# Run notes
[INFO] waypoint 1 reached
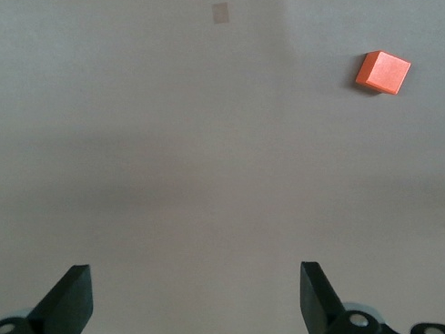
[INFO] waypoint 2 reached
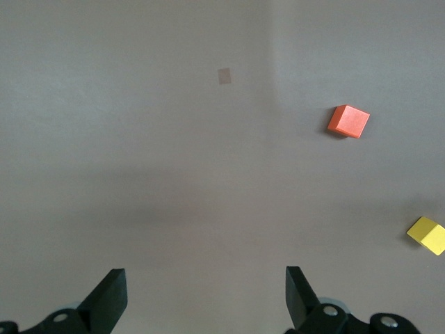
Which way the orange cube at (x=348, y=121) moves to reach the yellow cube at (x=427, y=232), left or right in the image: right.
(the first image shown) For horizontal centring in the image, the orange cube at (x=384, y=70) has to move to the left.
